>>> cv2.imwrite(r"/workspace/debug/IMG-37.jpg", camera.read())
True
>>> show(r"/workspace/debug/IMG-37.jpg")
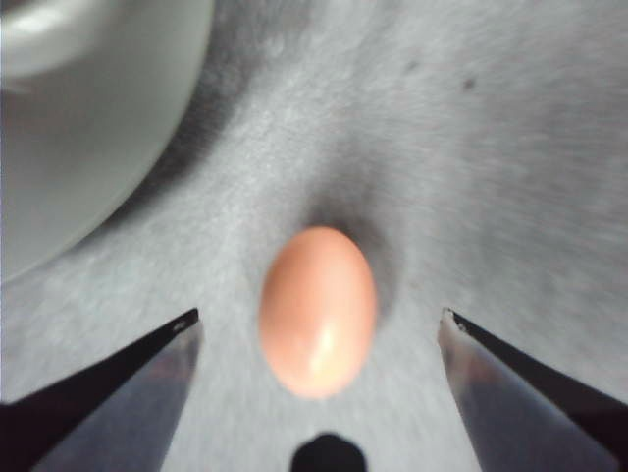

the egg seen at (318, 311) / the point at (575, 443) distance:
0.089 meters
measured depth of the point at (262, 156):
0.192 meters
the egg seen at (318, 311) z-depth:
0.152 meters
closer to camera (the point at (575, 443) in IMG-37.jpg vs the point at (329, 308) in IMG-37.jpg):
The point at (575, 443) in IMG-37.jpg
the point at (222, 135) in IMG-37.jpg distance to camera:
0.194 meters
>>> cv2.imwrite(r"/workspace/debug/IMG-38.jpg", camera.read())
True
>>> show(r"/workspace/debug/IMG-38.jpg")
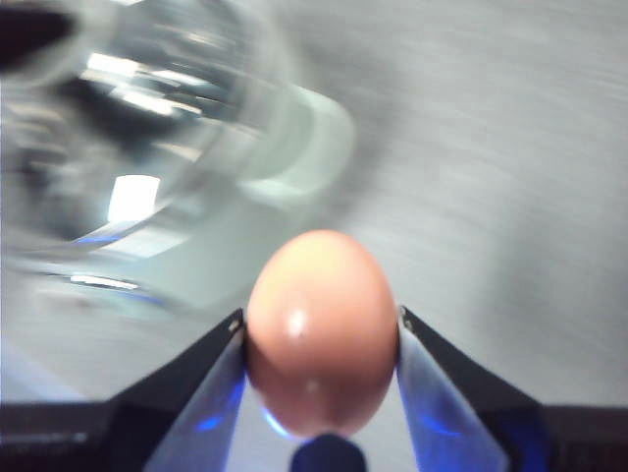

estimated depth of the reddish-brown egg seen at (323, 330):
0.105 meters
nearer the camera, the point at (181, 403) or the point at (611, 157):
The point at (181, 403)
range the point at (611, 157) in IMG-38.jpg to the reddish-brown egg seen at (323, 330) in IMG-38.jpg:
0.324 meters
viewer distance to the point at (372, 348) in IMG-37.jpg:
0.184 meters
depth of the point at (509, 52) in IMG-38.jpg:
0.392 meters
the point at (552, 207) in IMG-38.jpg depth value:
0.330 meters
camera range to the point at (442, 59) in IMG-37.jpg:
0.186 meters
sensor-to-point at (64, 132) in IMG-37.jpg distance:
0.139 meters
